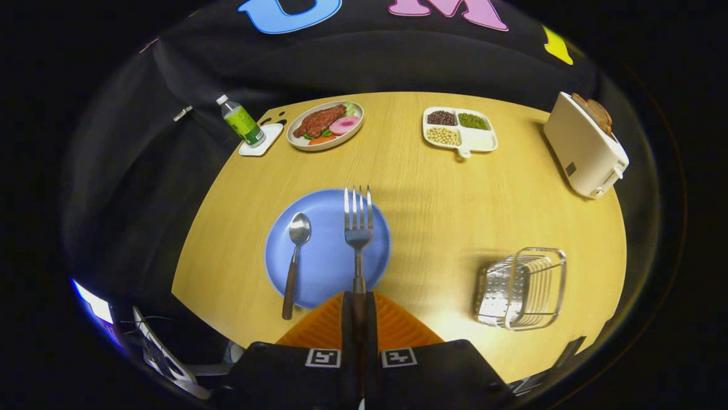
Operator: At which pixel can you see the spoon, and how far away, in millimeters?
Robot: [295, 256], 303 mm
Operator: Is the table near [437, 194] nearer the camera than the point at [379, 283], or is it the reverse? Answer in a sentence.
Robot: Of the table near [437, 194] and the point at [379, 283], the camera is closer to the point at [379, 283].
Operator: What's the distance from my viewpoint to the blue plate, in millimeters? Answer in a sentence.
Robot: As far as I can tell, the blue plate is 295 mm from the camera.
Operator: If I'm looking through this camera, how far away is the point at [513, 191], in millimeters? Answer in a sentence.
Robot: From where the picture was taken, the point at [513, 191] is about 297 mm away.
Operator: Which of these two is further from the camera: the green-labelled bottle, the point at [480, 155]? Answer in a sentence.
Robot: For the green-labelled bottle versus the point at [480, 155], the deeper object is the green-labelled bottle.
